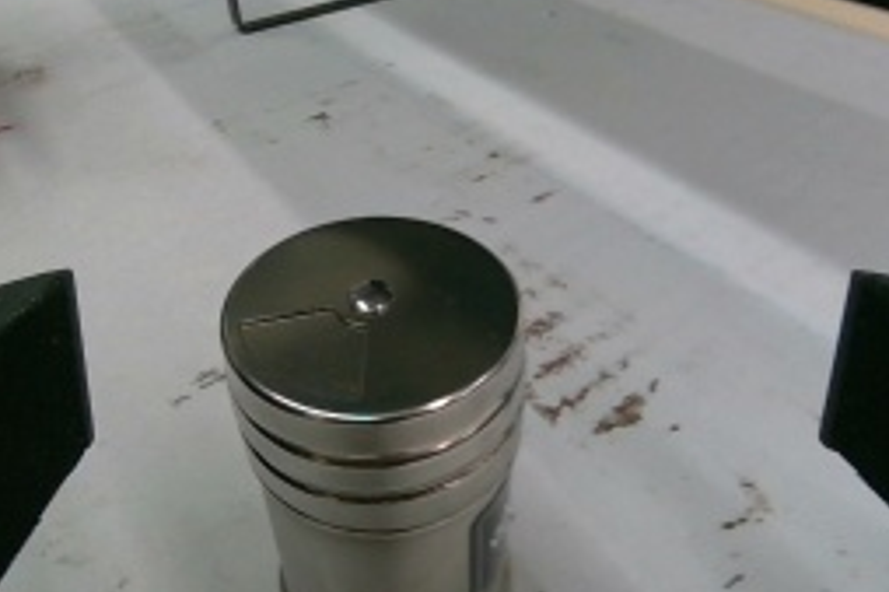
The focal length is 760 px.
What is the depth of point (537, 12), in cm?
40.0
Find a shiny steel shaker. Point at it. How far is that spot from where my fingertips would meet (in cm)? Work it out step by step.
Where the fingertips would meet: at (444, 295), depth ≈ 11.2 cm
Shiny steel shaker: at (372, 341), depth ≈ 9.6 cm
Forward = object depth - fingertip depth = 9.6 - 11.2 = -1.6 cm
Right of the fingertips ≈ -1.0 cm
Down from the fingertips ≈ 0.5 cm
Distance = √(forward² + right² + down²) = √((-1.6)² + (-1.0)² + 0.5²) = 2.0 cm
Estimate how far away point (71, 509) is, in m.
0.17
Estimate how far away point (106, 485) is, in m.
0.17
